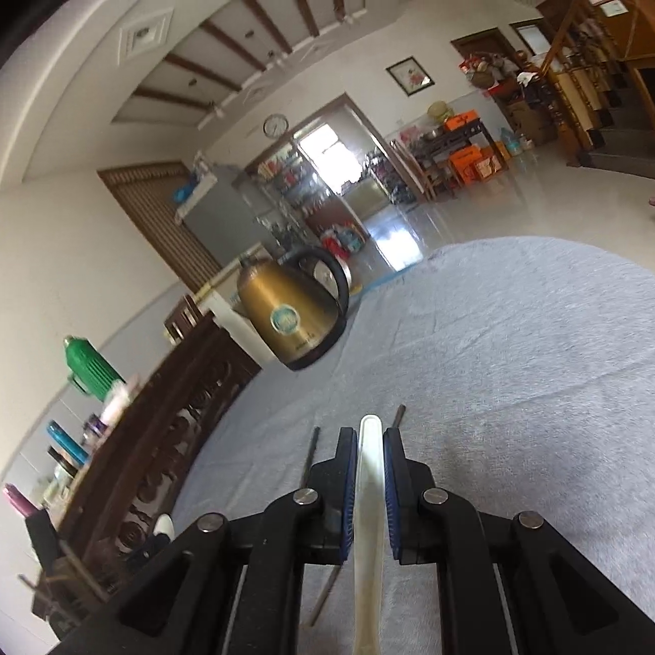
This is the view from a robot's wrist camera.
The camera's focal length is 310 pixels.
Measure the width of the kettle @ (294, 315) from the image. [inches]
7.5 inches
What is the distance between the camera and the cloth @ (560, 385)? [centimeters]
22.6 centimeters
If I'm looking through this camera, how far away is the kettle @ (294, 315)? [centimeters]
52.7 centimeters
